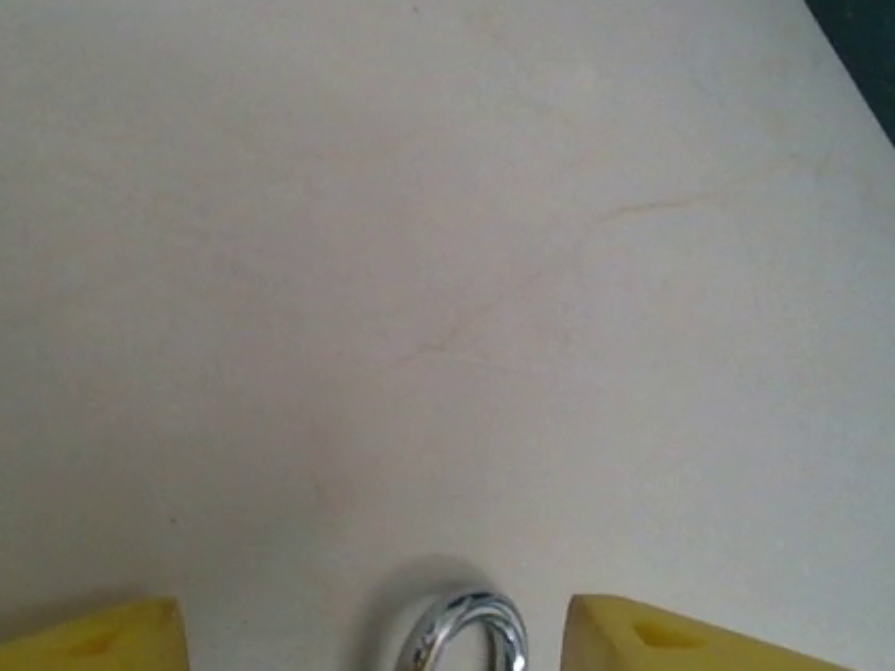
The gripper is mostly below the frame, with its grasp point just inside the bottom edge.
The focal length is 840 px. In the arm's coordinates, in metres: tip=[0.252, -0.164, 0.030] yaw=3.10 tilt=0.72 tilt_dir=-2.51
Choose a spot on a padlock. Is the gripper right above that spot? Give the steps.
Padlock: pixel (446, 612)
Spot straight below the gripper: (298, 598)
Error right in the image ≈ 0.022 m
Error up in the image ≈ -0.006 m
Image right, in the arm's axes = (cos(yaw), sin(yaw)) = (cos(3.10), sin(3.10)) = (-0.999, 0.042)
Image up, in the arm's axes = (-sin(yaw), cos(yaw)) = (-0.042, -0.999)
Move = error right · image right + error up · image up = 0.022 · (-0.999, 0.042) + (-0.006) · (-0.042, -0.999) = (-0.022, 0.007) m
Goal = tip + move = (0.252, -0.164) + (-0.022, 0.007) = (0.230, -0.157) m
Length of the move = √((-0.022)² + 0.007²) = 0.023 m
Lined up (within 0.02 m)? 0.023 ≥ 0.02, so no
